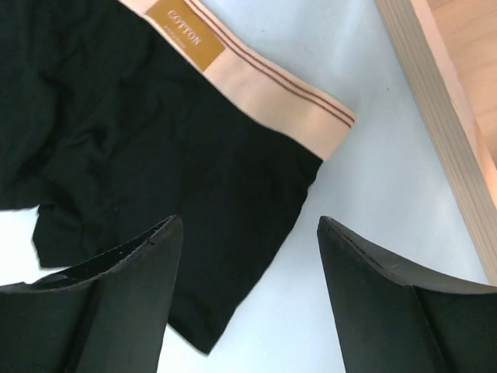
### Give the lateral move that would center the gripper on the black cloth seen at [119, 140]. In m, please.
Left: 0.093 metres

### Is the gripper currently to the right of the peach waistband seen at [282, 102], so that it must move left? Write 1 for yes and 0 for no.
0

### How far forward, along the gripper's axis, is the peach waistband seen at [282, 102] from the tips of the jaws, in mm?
80 millimetres

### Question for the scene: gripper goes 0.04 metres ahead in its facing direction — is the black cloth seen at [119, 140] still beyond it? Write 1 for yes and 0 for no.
1

